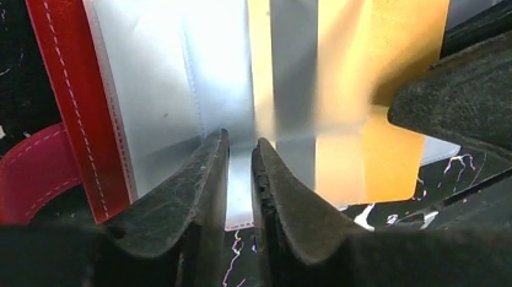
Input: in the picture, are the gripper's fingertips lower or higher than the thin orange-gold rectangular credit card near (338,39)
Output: lower
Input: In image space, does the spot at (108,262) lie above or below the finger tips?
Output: below
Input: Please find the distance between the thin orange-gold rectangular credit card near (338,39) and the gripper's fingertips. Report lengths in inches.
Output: 1.8 inches
